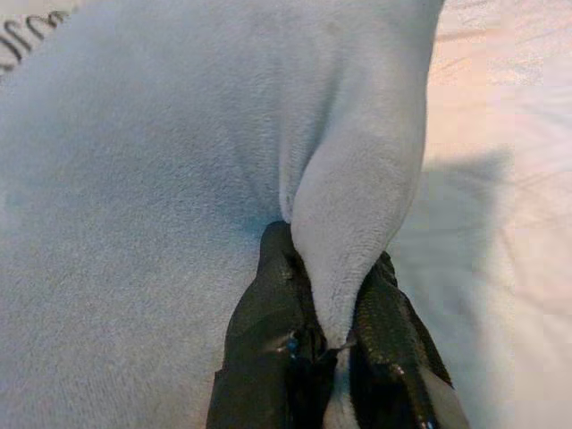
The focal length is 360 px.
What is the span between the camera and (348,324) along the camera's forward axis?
0.07 meters

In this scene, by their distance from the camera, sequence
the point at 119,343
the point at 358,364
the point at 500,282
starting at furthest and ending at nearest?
1. the point at 500,282
2. the point at 119,343
3. the point at 358,364

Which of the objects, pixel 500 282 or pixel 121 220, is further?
pixel 500 282

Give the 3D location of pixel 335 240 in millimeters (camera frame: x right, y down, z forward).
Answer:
(10, 5, 71)

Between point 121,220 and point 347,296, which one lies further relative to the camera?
point 121,220

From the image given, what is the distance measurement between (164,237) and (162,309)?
0.02 meters

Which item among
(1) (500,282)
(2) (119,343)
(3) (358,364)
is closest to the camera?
(3) (358,364)

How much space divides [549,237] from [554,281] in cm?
4.1

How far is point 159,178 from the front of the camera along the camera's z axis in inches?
3.93

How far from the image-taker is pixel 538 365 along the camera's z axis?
0.703ft

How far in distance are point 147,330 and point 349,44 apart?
96 millimetres

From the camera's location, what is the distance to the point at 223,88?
0.10 m

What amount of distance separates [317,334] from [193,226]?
0.166ft

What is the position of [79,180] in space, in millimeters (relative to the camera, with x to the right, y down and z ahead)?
(-57, -9, 100)

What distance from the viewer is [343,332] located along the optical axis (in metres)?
0.07

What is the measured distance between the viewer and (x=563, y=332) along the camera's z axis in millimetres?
220

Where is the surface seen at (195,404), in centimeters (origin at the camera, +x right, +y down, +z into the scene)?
(-2.0, 4.4, 8.3)

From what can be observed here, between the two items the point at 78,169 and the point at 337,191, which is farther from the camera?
the point at 78,169

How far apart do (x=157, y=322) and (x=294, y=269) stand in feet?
0.14

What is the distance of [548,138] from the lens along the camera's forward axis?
336 mm

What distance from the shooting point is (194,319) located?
9.2cm

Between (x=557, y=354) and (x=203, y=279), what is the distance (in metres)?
0.23

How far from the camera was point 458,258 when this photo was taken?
0.28 metres
